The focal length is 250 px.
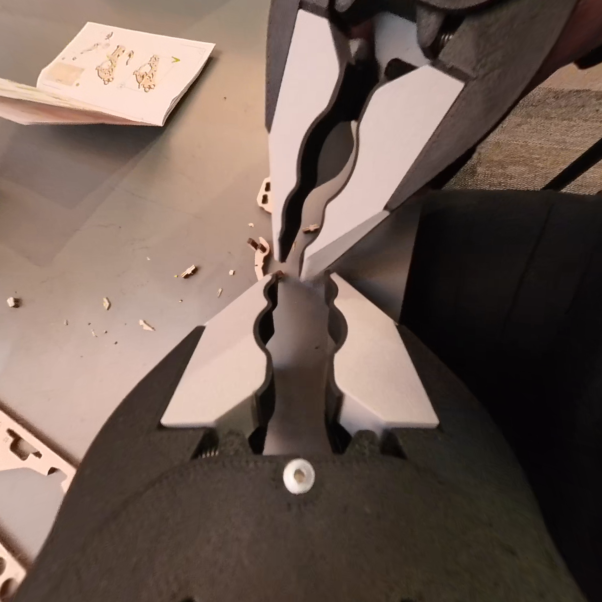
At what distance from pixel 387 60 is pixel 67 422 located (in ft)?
0.842

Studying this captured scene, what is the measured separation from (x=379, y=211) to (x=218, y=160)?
151mm

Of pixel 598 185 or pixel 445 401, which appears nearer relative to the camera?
pixel 445 401

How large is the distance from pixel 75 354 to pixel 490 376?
10.45 inches

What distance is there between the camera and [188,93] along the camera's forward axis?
0.704ft

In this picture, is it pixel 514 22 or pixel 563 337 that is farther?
pixel 563 337

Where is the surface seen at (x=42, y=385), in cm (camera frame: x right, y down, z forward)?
(-17.3, 5.7, 16.9)

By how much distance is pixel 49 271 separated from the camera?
0.191 metres

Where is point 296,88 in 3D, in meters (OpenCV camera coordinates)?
(-0.002, -0.085, 0.101)

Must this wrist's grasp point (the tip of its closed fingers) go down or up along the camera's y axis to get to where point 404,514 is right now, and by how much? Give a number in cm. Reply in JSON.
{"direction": "down", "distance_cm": 5.3}

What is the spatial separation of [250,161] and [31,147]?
0.687 feet

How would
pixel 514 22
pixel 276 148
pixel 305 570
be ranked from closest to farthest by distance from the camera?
1. pixel 305 570
2. pixel 514 22
3. pixel 276 148

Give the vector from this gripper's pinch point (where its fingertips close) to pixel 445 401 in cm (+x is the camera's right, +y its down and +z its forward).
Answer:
(3.8, 4.2, -8.4)

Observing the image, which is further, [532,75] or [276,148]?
[276,148]

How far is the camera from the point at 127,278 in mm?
179

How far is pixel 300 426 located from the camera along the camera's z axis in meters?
0.140

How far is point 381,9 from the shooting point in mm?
87

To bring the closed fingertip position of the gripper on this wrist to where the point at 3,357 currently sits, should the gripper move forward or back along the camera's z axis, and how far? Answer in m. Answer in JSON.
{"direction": "forward", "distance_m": 0.027}

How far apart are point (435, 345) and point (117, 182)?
26.7cm

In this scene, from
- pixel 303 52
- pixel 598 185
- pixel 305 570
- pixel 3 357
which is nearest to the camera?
pixel 305 570

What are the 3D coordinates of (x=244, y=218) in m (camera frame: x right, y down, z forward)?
(-0.040, -0.058, 0.178)

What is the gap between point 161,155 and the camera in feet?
0.664

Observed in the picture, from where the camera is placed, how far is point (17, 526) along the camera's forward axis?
149 mm

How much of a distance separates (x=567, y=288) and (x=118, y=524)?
0.226 m

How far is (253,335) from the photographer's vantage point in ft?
0.293

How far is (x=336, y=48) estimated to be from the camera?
0.291ft

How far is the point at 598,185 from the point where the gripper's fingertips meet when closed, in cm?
121.6
